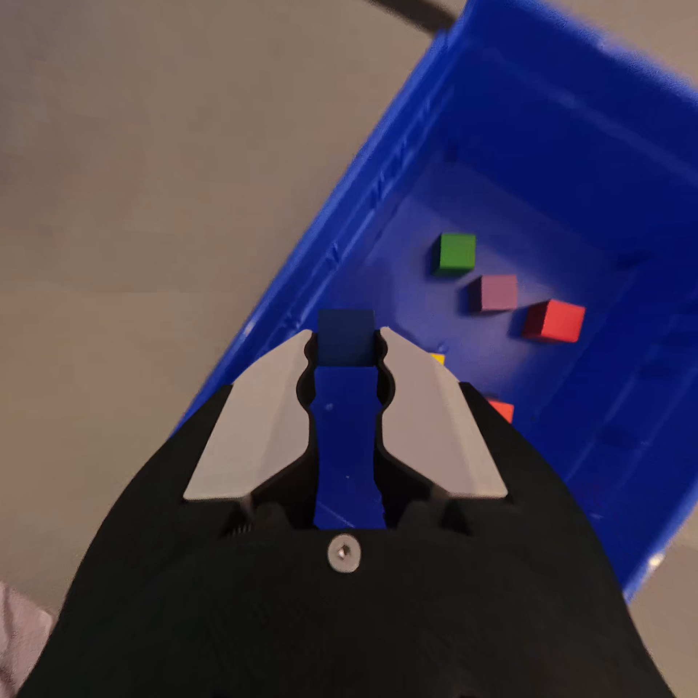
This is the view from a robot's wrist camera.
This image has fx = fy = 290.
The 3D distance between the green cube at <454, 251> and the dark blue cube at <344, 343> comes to 13.1 cm.
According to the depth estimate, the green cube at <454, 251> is 20.8 cm from the camera.
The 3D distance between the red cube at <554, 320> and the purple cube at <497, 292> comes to 4.4 cm.
